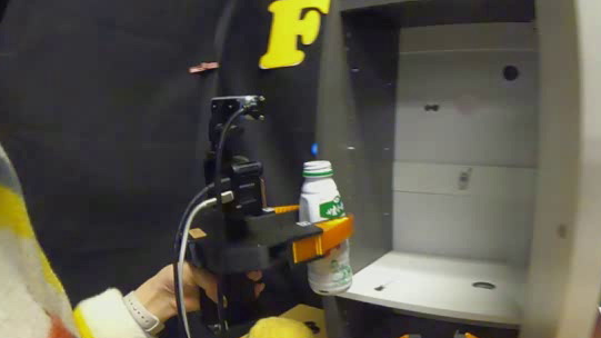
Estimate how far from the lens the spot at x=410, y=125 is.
About 860 millimeters
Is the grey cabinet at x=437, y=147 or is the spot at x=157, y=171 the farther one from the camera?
The spot at x=157, y=171
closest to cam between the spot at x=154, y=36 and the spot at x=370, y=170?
The spot at x=370, y=170
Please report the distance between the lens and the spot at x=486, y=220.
About 738 millimeters
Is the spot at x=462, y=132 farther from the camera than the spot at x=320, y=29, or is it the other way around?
The spot at x=320, y=29
